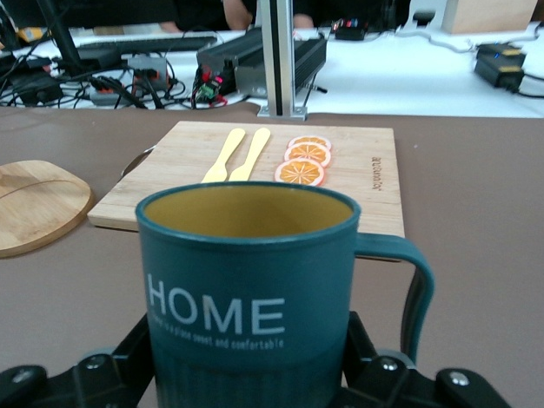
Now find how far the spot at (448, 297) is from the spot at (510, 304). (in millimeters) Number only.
45
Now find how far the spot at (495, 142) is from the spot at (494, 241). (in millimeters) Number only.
206
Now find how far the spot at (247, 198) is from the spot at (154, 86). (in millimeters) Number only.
678
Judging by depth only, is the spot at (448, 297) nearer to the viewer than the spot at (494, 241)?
Yep
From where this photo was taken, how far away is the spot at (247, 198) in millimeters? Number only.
146
